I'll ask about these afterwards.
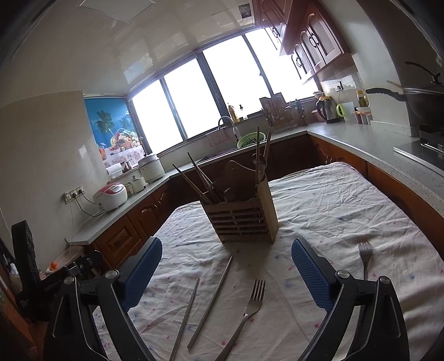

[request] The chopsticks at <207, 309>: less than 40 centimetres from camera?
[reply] yes
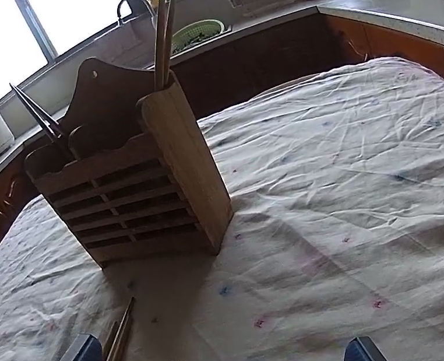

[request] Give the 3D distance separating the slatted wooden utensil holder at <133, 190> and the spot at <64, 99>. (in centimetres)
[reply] Around 201.8 centimetres, point to point.
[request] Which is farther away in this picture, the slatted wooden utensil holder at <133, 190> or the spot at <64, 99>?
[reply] The spot at <64, 99> is deeper.
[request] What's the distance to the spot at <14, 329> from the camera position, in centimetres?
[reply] Approximately 31.9 centimetres.
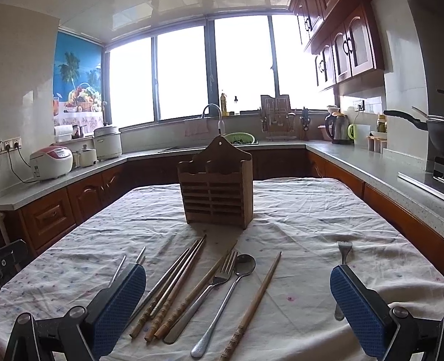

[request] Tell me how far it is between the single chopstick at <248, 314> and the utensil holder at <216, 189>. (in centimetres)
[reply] The distance is about 26.8 centimetres.
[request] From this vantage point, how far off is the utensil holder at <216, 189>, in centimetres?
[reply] It's 44.9 centimetres away.
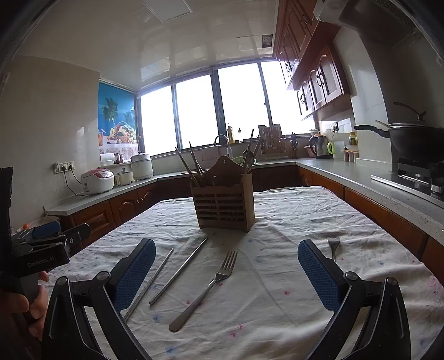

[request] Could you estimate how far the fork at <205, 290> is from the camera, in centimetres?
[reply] I'd say 22.0 centimetres.
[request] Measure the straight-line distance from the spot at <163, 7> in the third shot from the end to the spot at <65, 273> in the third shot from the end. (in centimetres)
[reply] Estimated: 29.7 centimetres.
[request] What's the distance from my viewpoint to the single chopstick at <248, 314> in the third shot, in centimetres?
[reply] That's 22.0 centimetres.
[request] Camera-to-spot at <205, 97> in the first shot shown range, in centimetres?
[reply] Looks like 205.8 centimetres.
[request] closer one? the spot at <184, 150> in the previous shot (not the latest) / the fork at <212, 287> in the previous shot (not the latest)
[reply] The fork at <212, 287> in the previous shot (not the latest), it seems.
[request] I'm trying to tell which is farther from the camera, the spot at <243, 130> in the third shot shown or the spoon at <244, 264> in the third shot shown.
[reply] Probably the spot at <243, 130> in the third shot shown.
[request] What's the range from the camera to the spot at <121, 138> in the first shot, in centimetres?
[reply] 200.5 centimetres or so.
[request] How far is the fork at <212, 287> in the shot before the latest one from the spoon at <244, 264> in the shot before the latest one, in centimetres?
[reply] About 5.9 centimetres, straight-line.
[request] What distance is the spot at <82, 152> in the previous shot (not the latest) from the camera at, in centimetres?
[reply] 148.7 centimetres or so.
